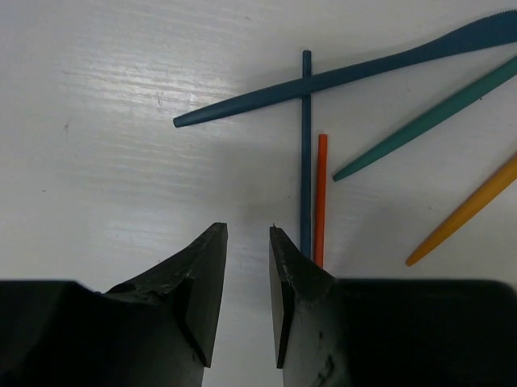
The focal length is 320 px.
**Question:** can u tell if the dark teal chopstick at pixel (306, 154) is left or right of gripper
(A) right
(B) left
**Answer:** A

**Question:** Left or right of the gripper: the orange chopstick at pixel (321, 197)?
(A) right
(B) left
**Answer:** A

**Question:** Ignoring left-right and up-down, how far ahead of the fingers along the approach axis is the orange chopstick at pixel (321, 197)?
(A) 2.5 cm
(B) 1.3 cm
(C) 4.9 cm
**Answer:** A

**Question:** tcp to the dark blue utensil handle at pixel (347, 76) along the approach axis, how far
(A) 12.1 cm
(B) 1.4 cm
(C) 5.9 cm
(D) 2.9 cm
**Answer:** C

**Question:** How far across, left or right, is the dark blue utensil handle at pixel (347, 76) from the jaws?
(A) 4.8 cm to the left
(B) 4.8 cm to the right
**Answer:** B

